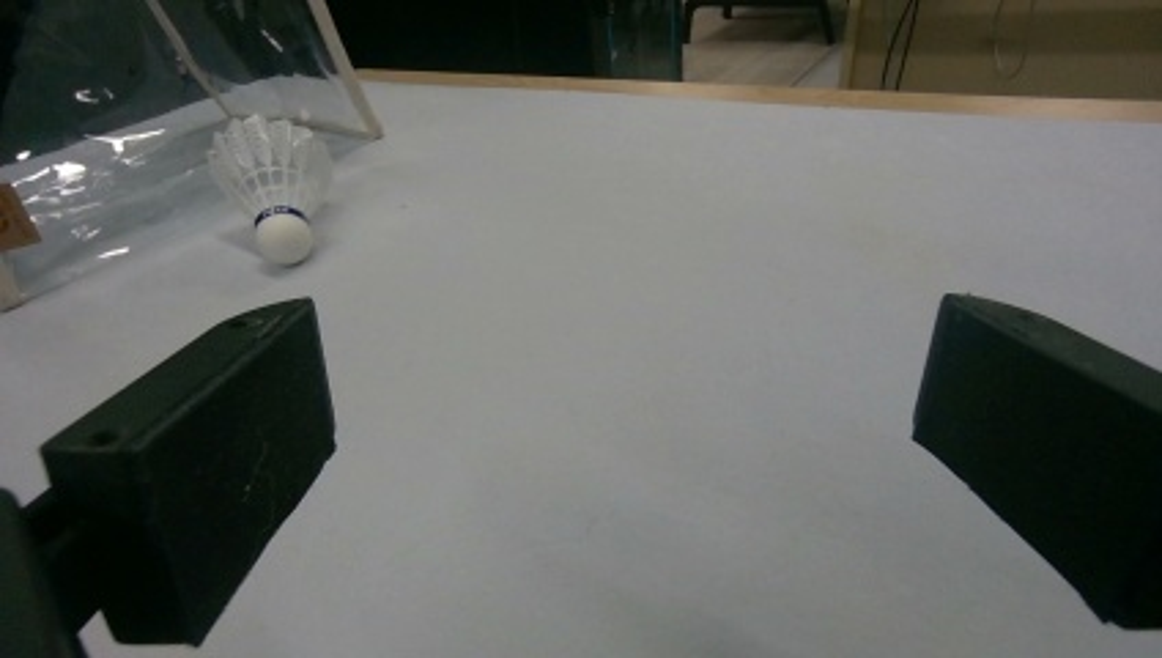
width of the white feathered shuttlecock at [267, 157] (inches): 2.3
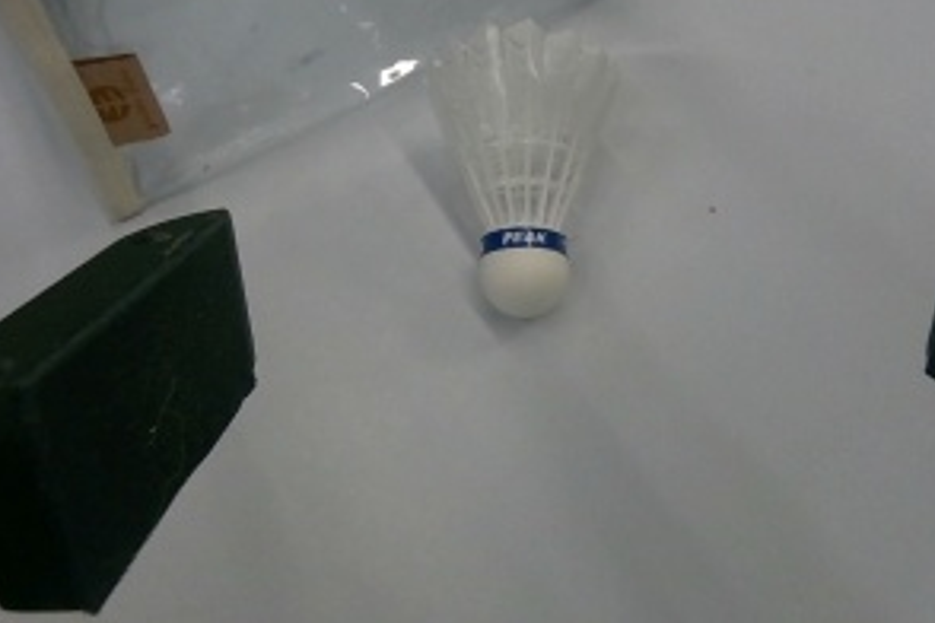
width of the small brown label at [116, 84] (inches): 0.7
